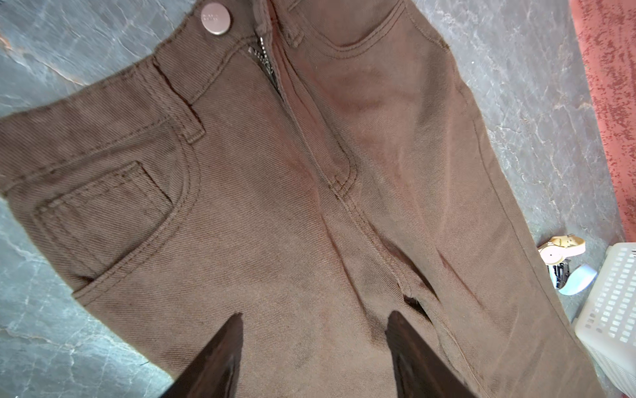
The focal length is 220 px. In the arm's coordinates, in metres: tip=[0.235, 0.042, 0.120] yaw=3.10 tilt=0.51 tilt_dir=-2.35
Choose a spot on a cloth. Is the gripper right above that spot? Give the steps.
Cloth: at (275, 206)
Where the gripper would land: (271, 252)
Offset right in the image ≈ 0.004 m
Offset up in the image ≈ 0.035 m
Image right, in the arm's axes = (cos(yaw), sin(yaw)) = (cos(3.10), sin(3.10)) = (-0.999, 0.042)
Image up, in the arm's axes = (-sin(yaw), cos(yaw)) = (-0.042, -0.999)
Move = offset right × image right + offset up × image up = 0.004 × (-0.999, 0.042) + 0.035 × (-0.042, -0.999) = (-0.005, -0.035) m
Goal = tip + move = (0.235, 0.042) + (-0.005, -0.035) = (0.230, 0.007) m
Distance to move = √((-0.005)² + (-0.035)²) = 0.035 m
Lined up (within 0.02 m)? 0.035 ≥ 0.02, so no
